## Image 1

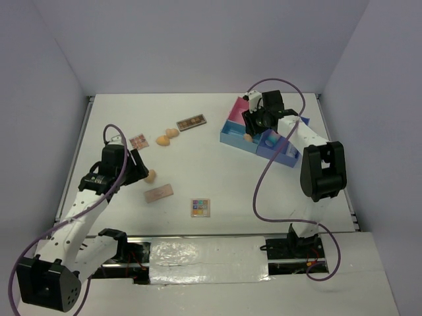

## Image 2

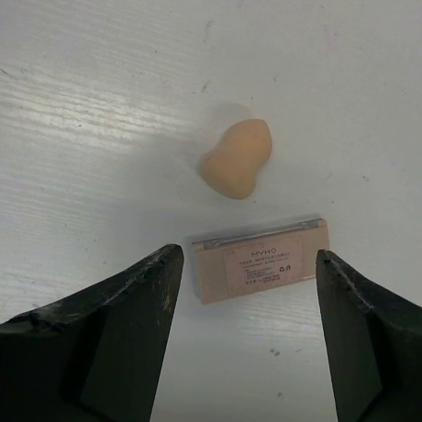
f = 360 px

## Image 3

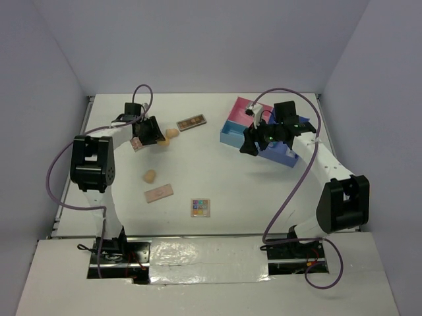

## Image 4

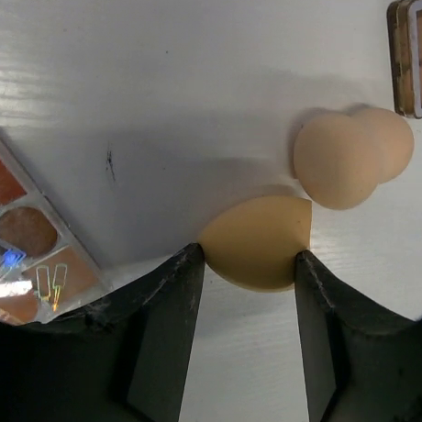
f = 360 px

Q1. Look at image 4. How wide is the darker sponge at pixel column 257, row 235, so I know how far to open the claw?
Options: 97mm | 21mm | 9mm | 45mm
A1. 45mm

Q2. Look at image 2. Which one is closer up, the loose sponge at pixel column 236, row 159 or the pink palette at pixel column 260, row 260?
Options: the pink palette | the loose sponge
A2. the loose sponge

